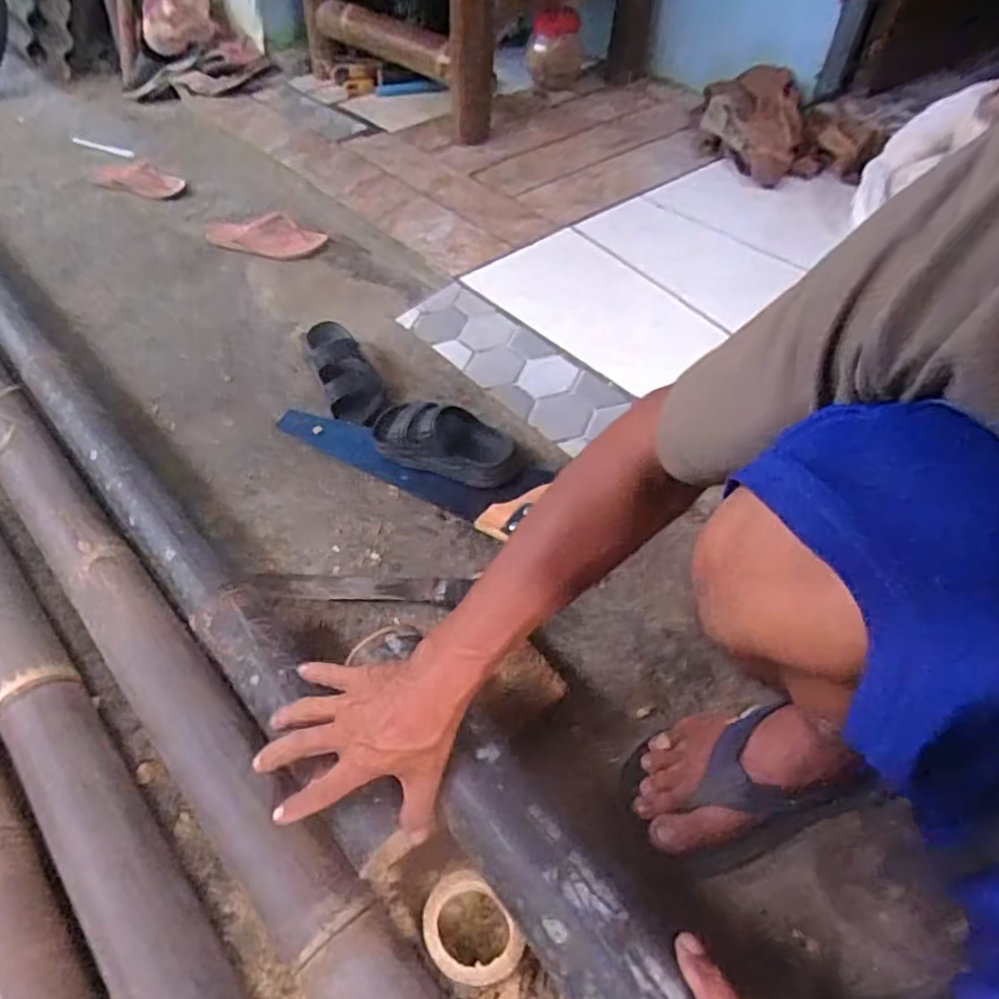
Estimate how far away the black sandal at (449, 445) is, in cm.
80.4
